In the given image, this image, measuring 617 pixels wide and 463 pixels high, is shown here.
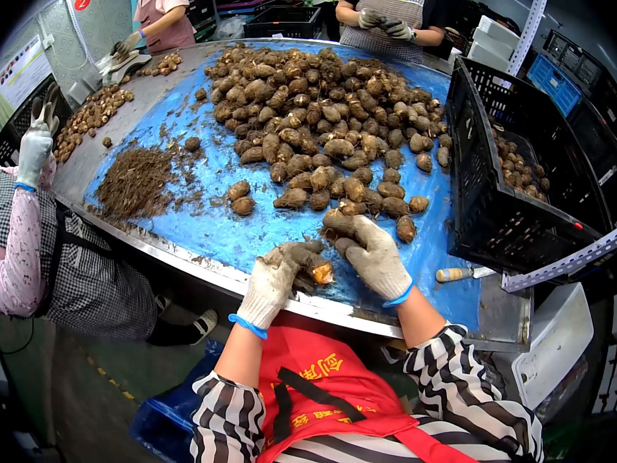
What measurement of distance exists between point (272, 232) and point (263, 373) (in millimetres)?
333

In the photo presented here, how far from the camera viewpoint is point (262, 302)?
31.2cm

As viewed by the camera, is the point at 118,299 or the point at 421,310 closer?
the point at 421,310

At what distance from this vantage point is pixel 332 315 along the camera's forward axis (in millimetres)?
367

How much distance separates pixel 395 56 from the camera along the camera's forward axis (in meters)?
0.771

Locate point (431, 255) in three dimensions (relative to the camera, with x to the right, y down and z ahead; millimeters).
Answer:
(246, 48, 426)

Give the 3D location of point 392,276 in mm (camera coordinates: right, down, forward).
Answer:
(115, 62, 305)

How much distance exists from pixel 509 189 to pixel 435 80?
0.852 m

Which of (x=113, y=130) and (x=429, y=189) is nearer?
(x=429, y=189)

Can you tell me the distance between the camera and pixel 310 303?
1.293ft

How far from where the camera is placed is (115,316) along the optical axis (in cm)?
48.8

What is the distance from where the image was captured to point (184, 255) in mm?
427

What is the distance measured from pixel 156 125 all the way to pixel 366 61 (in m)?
0.828

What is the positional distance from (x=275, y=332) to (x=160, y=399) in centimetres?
52.5

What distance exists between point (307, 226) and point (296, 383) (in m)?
0.334

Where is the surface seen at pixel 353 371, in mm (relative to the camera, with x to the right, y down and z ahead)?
(93, 291, 421)

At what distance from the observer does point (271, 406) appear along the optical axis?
44.9cm

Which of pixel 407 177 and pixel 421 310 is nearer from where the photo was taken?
pixel 421 310

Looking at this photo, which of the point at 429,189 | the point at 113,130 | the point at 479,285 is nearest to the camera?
the point at 479,285

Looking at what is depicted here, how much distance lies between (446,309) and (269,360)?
39.5cm

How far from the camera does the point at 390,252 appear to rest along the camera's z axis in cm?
30.3

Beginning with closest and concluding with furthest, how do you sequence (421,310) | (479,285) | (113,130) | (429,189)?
(421,310), (479,285), (429,189), (113,130)

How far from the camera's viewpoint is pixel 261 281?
32.0 centimetres
